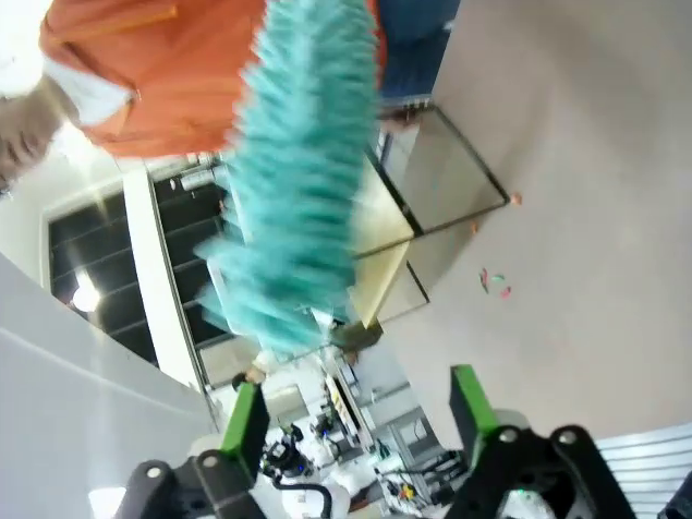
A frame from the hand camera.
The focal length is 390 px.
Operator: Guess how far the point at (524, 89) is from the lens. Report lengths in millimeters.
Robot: Roughly 409 mm
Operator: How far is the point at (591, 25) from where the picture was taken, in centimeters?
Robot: Roughly 28.4 cm
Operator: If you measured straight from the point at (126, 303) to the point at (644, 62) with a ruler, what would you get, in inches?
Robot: Roughly 274.1 in
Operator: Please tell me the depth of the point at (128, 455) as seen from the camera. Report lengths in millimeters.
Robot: Roughly 2520 mm
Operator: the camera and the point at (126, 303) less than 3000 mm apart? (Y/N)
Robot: N
